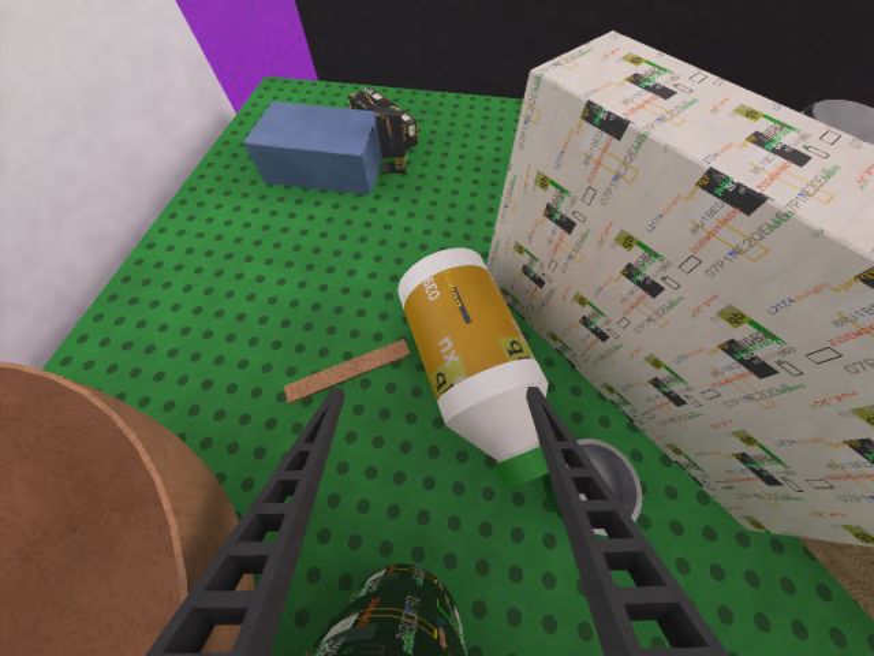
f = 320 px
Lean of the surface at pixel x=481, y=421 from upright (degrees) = 39
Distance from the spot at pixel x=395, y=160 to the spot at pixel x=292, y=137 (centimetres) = 10
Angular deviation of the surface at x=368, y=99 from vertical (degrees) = 90
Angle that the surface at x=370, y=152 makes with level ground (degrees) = 89
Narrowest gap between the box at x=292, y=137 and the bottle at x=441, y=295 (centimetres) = 14
